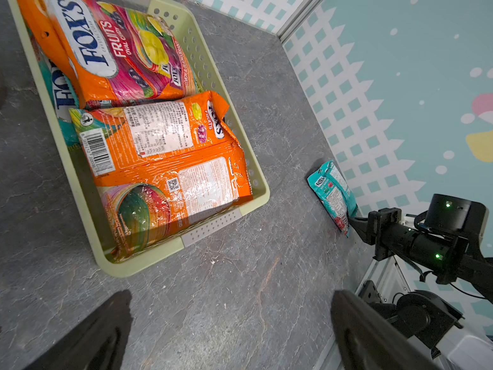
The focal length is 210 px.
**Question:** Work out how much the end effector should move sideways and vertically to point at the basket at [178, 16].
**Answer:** left 7.5 centimeters, up 15.3 centimeters

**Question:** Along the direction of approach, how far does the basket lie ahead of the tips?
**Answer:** 32.6 centimeters

